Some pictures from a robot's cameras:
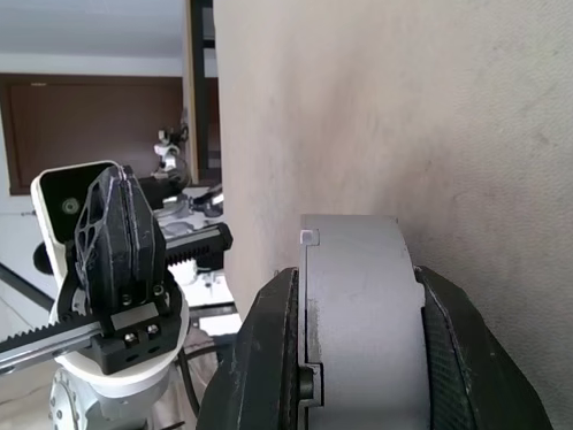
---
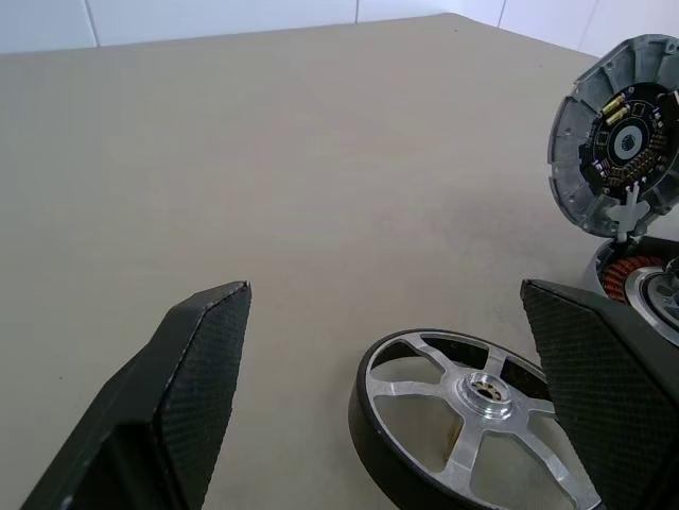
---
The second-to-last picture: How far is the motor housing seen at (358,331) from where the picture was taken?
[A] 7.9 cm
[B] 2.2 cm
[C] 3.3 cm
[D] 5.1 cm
A
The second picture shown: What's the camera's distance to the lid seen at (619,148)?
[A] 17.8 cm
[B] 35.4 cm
A
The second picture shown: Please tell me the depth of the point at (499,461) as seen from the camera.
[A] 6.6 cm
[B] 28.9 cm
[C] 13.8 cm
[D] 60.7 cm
C
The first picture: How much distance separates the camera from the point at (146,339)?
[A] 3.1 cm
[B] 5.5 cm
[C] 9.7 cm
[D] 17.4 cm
D
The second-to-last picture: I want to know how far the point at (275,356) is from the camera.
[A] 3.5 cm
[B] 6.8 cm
B
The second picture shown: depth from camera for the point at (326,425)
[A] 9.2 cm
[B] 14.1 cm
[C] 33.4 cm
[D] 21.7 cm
B
